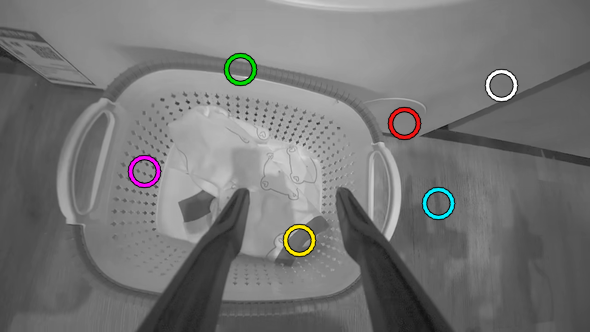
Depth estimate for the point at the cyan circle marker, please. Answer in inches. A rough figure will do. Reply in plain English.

The estimated depth of the point at the cyan circle marker from the camera is 17 inches.

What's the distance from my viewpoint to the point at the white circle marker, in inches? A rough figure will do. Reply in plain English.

The point at the white circle marker lies at roughly 9 inches from the camera.

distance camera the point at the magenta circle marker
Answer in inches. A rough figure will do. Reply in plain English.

The distance from the camera to the point at the magenta circle marker is 12 inches.

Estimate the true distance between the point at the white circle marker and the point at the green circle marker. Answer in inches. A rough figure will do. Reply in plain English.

Going straight from the point at the white circle marker to the point at the green circle marker covers 11 inches.

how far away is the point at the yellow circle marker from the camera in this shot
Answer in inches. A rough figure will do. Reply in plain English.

The distance from the camera to the point at the yellow circle marker comes out to 12 inches.

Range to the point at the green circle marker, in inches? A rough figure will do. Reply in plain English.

The point at the green circle marker lies at roughly 9 inches from the camera.

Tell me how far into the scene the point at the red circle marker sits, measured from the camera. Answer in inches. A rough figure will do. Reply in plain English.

Relative to the camera, the point at the red circle marker sits at a depth of 14 inches.

